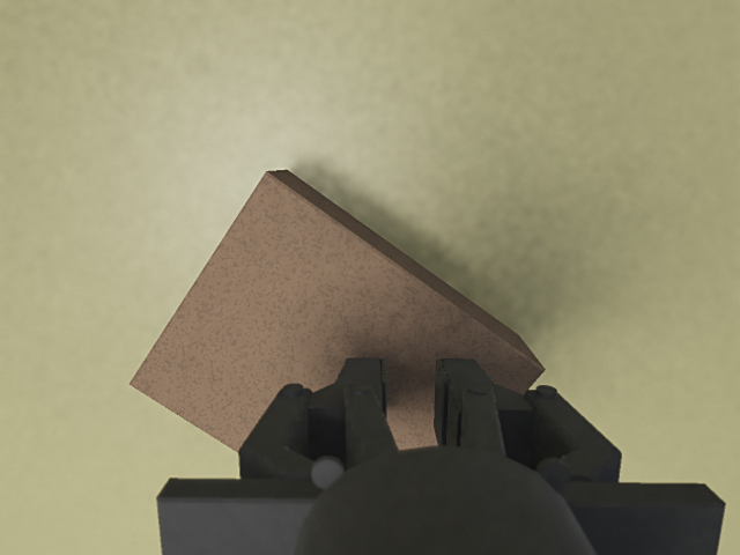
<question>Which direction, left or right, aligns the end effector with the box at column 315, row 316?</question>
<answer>Going by the photo, left.</answer>
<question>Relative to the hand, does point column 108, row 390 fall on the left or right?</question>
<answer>Confirmed: left.</answer>
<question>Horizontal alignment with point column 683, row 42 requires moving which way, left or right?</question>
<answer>My answer: right.</answer>
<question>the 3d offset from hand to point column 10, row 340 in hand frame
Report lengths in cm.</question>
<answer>Roughly 14.4 cm to the left, 0.1 cm up and 4.1 cm forward.</answer>
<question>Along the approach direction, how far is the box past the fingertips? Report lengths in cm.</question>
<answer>0.7 cm or so.</answer>
